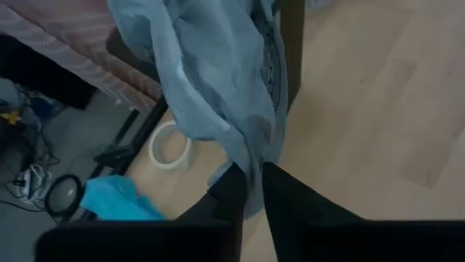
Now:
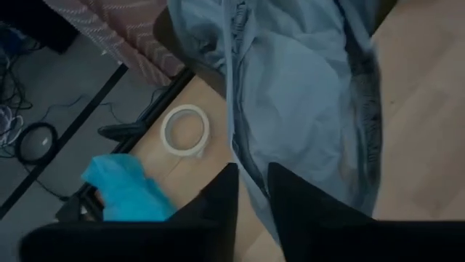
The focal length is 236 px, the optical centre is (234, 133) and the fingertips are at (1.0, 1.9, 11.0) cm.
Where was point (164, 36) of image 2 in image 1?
[116, 49]
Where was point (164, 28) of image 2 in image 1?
[115, 42]
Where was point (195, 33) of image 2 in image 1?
[139, 39]
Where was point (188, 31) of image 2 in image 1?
[131, 36]
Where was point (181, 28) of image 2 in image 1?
[126, 36]
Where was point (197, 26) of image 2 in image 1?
[135, 28]
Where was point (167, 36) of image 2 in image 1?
[120, 49]
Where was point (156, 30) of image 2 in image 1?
[108, 44]
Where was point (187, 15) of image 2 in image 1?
[125, 19]
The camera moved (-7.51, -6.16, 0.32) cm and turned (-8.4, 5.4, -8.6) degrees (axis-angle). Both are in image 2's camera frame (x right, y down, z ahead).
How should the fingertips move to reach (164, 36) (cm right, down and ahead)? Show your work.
Same point in image 1: (116, 49)
Lens distortion: small
Without the rotation = (116, 49) rotated by (8.4, -5.4, 8.6) degrees = (95, -20)
Parallax in x = 95 - 164 = -69 px
Pixels from centre = 95 - 234 = -139 px
Depth = (focal length · move right - pixels from centre · move ahead) / parallax = (236 · (-7.51) - (-139) · 0.32) / (-69) = (-1772.36 - (-44.48)) / (-69) = -1727.88 / (-69) = 25.0 cm
Right of the camera = (x - centre x) · depth / focal length = (164 - 234) · 25.0 / 236 = -7.4 cm
Down from the camera = (y - centre y) · depth / focal length = (36 - 133) · 25.0 / 236 = -10.3 cm
Offset = (right, down, depth) - fingertips = (-7.4, -10.3, 25.0) - (1.0, 1.9, 11.0) = (-8.4, -12.2, 14.0) cm
Is that point where the fingertips would close? no
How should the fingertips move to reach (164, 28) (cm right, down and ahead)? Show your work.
Same point in image 1: (115, 42)
Lens distortion: small
Without the rotation = (115, 42) rotated by (8.4, -5.4, 8.6) degrees = (95, -28)
Parallax in x = 95 - 164 = -69 px
Pixels from centre = 95 - 234 = -139 px
Depth = (focal length · move right - pixels from centre · move ahead) / parallax = (236 · (-7.51) - (-139) · 0.32) / (-69) = (-1772.36 - (-44.48)) / (-69) = -1727.88 / (-69) = 25.0 cm
Right of the camera = (x - centre x) · depth / focal length = (164 - 234) · 25.0 / 236 = -7.4 cm
Down from the camera = (y - centre y) · depth / focal length = (28 - 133) · 25.0 / 236 = -11.1 cm
Offset = (right, down, depth) - fingertips = (-7.4, -11.1, 25.0) - (1.0, 1.9, 11.0) = (-8.4, -13.0, 14.0) cm
Is that point where the fingertips would close? no
